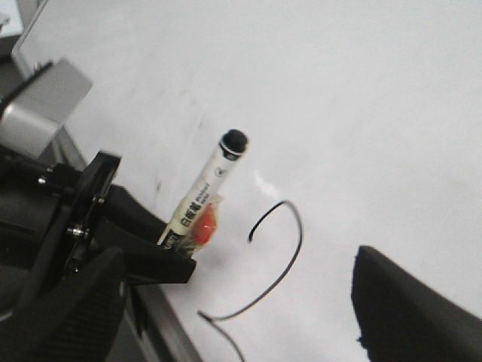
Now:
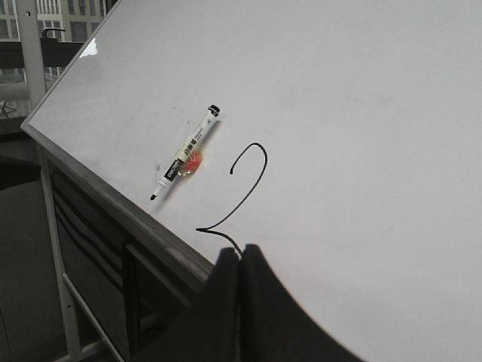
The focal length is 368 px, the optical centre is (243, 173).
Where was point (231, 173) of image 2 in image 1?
[250, 239]
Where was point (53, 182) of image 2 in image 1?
hidden
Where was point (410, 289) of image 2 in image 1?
out of view
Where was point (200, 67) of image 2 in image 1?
[224, 34]
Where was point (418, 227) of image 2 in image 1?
out of view
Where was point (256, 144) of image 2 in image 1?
[288, 204]
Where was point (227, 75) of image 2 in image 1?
[259, 63]
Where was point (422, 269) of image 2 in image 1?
out of view
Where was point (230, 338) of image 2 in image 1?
on the gripper
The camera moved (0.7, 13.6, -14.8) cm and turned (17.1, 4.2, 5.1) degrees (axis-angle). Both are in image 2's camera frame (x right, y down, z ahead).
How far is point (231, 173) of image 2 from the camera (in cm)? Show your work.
Same point in image 1: (250, 239)
Lens distortion: small
With the camera's turn undone = (250, 239) rotated by (-17.1, -4.2, -5.1) degrees = (234, 363)
Disparity in y = 363 - 173 = 190 px
Pixels from centre = 363 - 173 = 190 px
Depth = (focal length * move down - pixels from centre * move ahead) / disparity = (368 * 13.6 - 190 * (-14.8)) / 190 = (5004.8 - (-2812)) / 190 = 7816.8 / 190 = 41.1 cm
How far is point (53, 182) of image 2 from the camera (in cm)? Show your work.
Same point in image 1: hidden, so can't triangulate
Depth ~ 88.3 cm
